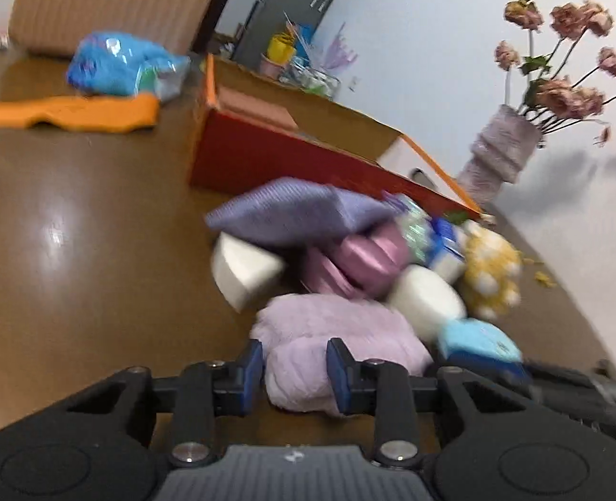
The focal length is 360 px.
Prompt: How far back from the lens is the lilac fluffy towel roll at x=300, y=346?
Response: Somewhere near 152 mm.

Prompt: How far back from the lens is the blue packet at x=121, y=66?
Response: Somewhere near 323 mm.

Prompt: How far back from the lens is the brown table at x=35, y=252?
Response: Somewhere near 157 mm.

Prompt: How far back from the lens is the surface at x=590, y=320?
Response: Somewhere near 604 mm.

Prompt: How far back from the lens is the surface at x=91, y=309?
Response: Somewhere near 154 mm.

Prompt: How far back from the lens is the surface at x=37, y=46?
Response: Somewhere near 339 mm.

